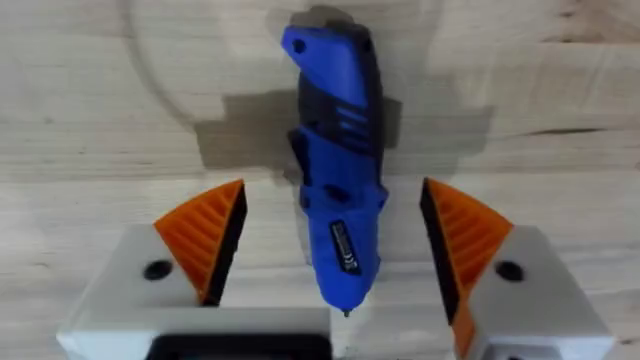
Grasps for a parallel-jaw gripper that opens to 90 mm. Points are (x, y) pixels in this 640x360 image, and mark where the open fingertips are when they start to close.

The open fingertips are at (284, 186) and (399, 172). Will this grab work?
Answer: Yes

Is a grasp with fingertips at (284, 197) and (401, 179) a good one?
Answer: Yes

